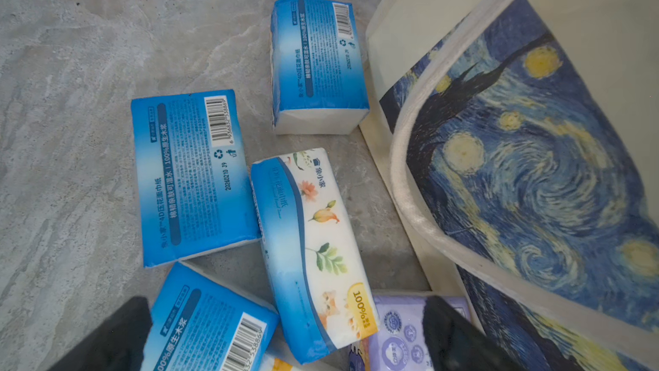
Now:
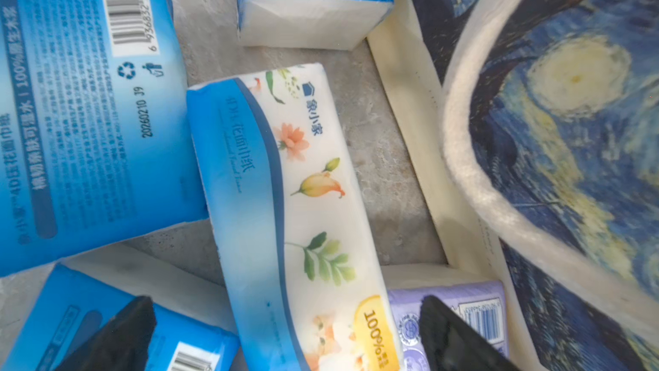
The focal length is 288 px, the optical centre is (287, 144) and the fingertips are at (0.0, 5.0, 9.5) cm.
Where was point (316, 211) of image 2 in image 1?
[322, 230]
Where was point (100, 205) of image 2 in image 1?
[203, 227]
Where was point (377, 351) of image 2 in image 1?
[362, 316]
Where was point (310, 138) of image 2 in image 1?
[318, 189]
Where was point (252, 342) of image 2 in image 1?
[287, 305]
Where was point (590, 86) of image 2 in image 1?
[471, 157]
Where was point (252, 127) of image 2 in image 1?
[286, 182]
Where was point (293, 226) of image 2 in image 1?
[309, 239]
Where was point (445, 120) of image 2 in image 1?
[392, 177]
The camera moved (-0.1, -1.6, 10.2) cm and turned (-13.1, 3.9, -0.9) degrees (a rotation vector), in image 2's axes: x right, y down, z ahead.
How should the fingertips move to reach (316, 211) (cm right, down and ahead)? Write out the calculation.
In image 1: (322, 230)
Lens distortion: small, but non-square pixels can throw off triangulation
Depth ≈ 12.3 cm
Right of the camera ≈ 1.2 cm
Down from the camera ≈ 2.7 cm
Offset = (right, down, depth) − fingertips = (1.2, 2.7, 12.3) − (0.0, 5.0, 9.5) = (1.2, -2.3, 2.8) cm
Between the fingers? no
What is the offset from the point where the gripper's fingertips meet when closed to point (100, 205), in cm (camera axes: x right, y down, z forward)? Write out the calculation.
In image 1: (203, 227)
Lens distortion: small
With the camera's turn undone = (203, 227) rotated by (13.1, -3.9, 0.9) degrees = (184, 159)
Shift in x = 184 − 100 = 84 px
Pixels from centre = 184 − 287 = -103 px
Depth = (focal length × move right − pixels from centre × move ahead) / shift = (288 × (-0.1) − (-103) × 10.2) / 84 = (-28.8 − (-1050.6)) / 84 = 1021.8 / 84 = 12.2 cm
Right of the camera ≈ -8.0 cm
Down from the camera ≈ 2.4 cm
Offset = (right, down, depth) − fingertips = (-8.0, 2.4, 12.2) − (0.0, 5.0, 9.5) = (-8.0, -2.6, 2.7) cm
Between the fingers? no
